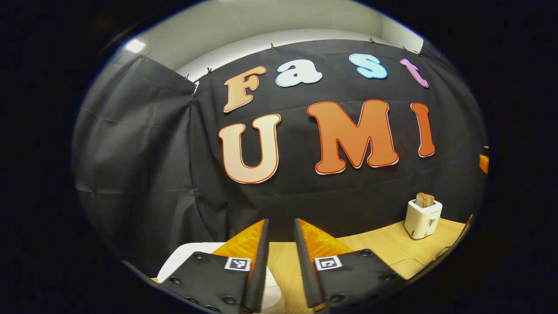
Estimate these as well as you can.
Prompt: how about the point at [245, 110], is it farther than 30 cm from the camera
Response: Yes.

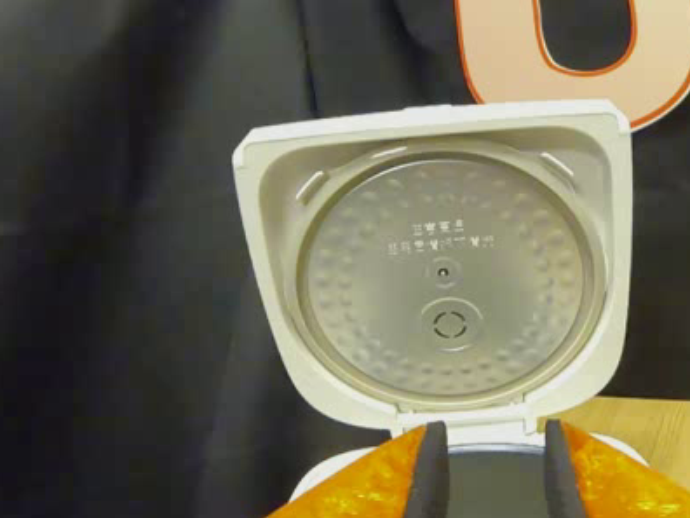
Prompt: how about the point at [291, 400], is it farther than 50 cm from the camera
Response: Yes.

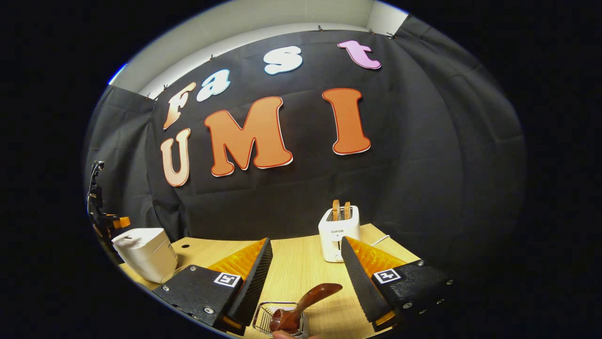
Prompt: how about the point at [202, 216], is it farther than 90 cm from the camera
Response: No.

